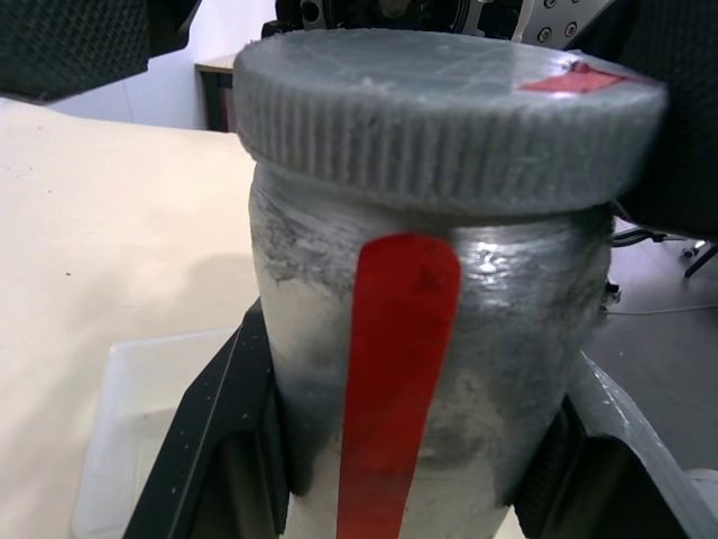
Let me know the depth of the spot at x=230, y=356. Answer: The spot at x=230, y=356 lies at roughly 6.8 cm from the camera.
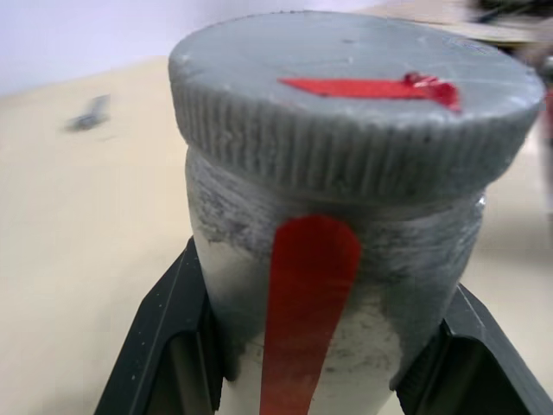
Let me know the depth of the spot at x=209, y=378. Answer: The spot at x=209, y=378 lies at roughly 6.5 cm from the camera.
